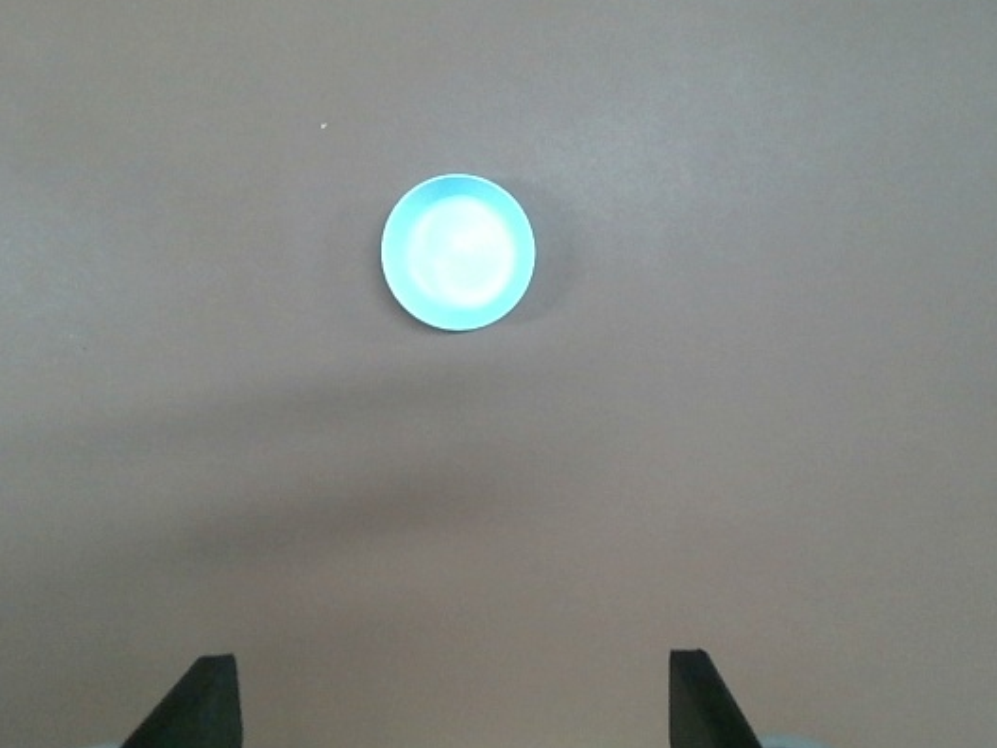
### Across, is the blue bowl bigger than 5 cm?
yes

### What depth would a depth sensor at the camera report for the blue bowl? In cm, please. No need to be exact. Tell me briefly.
The depth is 60 cm.

